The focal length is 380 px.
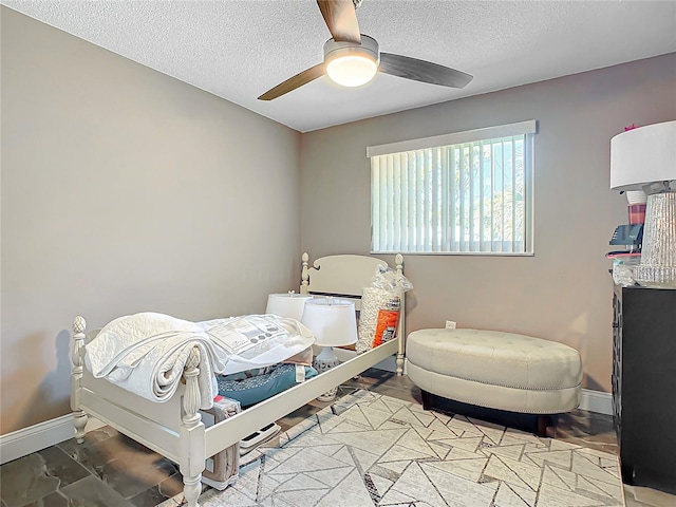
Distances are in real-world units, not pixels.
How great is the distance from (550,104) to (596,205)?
2.82ft

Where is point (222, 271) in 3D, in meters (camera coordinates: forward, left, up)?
(3.33, 1.02, -0.16)

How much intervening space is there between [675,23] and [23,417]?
14.5 feet

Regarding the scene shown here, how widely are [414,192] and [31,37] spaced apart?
295cm

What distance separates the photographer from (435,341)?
270 cm

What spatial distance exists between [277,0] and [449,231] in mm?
2249

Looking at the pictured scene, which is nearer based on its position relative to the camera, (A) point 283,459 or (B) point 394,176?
(A) point 283,459

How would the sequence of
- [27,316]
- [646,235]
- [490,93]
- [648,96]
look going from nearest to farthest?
[646,235] → [27,316] → [648,96] → [490,93]

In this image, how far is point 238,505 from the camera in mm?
1700

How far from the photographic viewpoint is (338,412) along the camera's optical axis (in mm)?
2707

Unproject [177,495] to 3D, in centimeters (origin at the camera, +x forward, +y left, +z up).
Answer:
(177, 75, -114)

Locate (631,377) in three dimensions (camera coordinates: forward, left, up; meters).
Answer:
(1.71, -1.33, -0.56)

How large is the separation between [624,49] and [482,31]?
1042mm

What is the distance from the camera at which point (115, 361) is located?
1701 millimetres

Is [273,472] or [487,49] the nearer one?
[273,472]

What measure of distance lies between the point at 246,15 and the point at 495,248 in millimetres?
2501

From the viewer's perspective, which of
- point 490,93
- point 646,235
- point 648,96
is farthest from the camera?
point 490,93

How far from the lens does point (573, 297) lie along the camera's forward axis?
2.87 m

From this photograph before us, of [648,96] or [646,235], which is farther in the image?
[648,96]

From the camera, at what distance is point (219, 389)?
200cm

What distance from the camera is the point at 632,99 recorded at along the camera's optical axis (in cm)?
265

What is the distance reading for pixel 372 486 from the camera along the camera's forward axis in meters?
1.84

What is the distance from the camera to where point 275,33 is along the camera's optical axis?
2301mm
